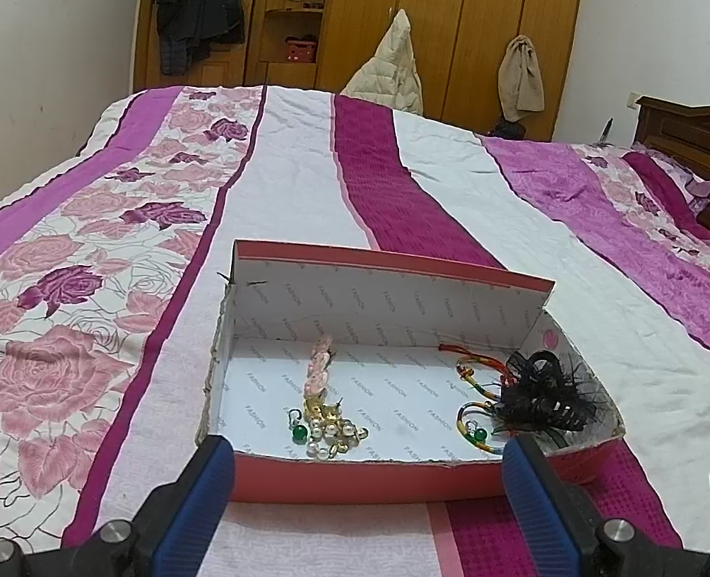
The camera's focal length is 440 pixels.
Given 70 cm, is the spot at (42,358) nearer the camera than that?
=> Yes
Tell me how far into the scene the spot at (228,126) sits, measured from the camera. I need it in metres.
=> 1.029 m
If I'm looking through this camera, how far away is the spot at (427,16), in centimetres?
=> 221.5 cm
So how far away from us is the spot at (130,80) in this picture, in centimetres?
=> 262.8 cm
